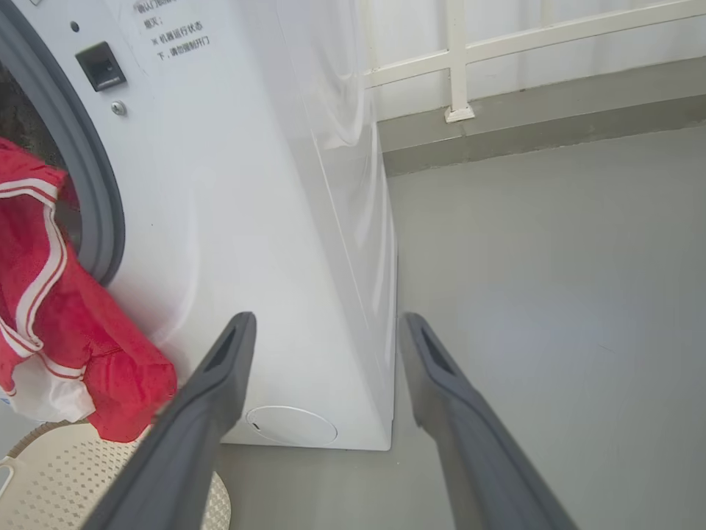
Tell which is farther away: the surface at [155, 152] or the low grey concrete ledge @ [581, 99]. low grey concrete ledge @ [581, 99]
